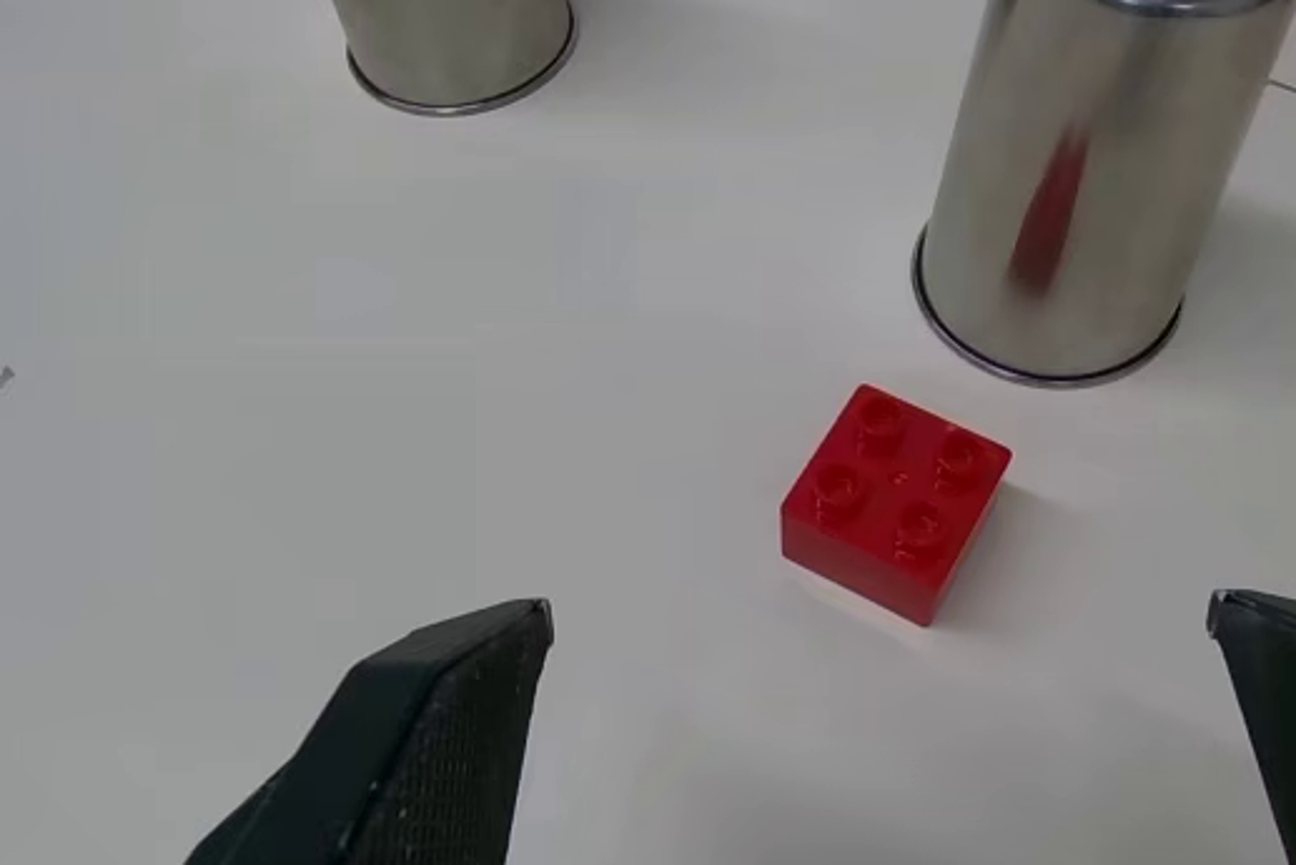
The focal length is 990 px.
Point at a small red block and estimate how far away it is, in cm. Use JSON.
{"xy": [898, 505], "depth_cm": 17.6}
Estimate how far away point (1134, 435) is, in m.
0.210
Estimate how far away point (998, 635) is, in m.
0.187
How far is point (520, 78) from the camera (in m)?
0.257
